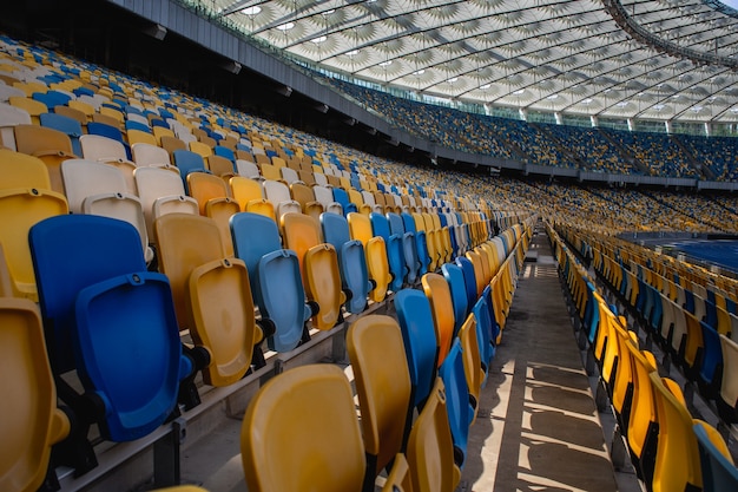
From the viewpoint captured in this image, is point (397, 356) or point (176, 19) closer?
point (397, 356)

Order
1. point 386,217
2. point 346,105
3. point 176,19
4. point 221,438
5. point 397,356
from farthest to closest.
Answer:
point 346,105, point 176,19, point 386,217, point 221,438, point 397,356

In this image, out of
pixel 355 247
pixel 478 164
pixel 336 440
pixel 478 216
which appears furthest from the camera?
pixel 478 164

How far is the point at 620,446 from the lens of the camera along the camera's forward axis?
7.71 ft

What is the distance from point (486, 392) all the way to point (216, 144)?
5527 millimetres

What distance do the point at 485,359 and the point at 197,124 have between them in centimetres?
773

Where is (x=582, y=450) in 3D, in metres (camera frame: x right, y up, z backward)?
(1.04, -1.00, -2.49)

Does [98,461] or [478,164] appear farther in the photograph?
[478,164]

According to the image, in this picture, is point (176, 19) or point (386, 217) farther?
point (176, 19)

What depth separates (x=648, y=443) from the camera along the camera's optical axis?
1.83 m

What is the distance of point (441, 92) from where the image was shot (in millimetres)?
40875

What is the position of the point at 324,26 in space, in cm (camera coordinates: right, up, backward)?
(-226, 1119, -2608)

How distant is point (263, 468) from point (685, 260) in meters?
15.4

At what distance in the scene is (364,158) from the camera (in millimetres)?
20562

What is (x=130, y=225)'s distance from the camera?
185cm

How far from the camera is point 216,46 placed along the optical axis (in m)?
15.9

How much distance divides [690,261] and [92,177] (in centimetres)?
1432

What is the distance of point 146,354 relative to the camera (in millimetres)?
1651

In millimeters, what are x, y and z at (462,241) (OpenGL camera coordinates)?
(1302, 66, -7102)

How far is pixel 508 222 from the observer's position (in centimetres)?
1423

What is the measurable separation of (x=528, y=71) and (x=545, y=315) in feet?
109

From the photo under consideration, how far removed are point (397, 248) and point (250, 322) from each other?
2261mm

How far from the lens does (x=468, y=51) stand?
99.4ft
